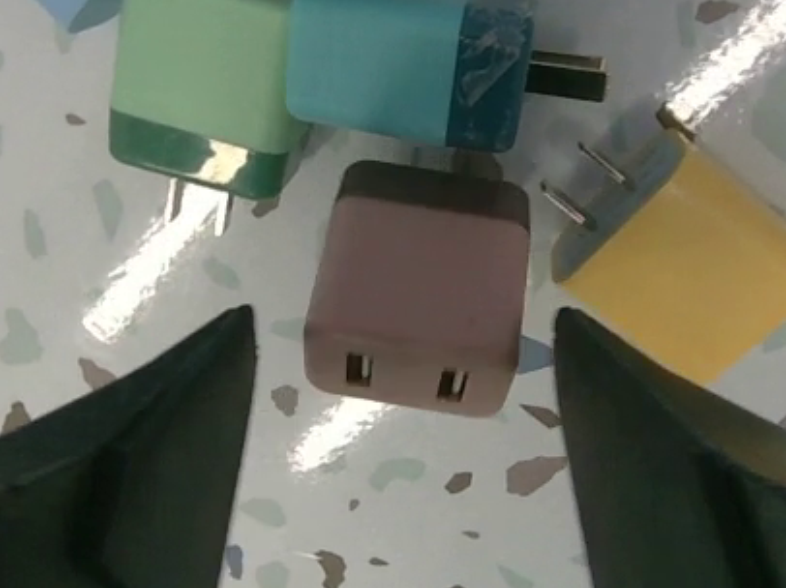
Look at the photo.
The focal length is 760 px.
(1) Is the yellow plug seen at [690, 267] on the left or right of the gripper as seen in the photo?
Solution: Right.
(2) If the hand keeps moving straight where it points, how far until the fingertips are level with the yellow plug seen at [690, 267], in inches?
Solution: 0.6 in.
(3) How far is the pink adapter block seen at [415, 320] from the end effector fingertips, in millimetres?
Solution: 11 mm.
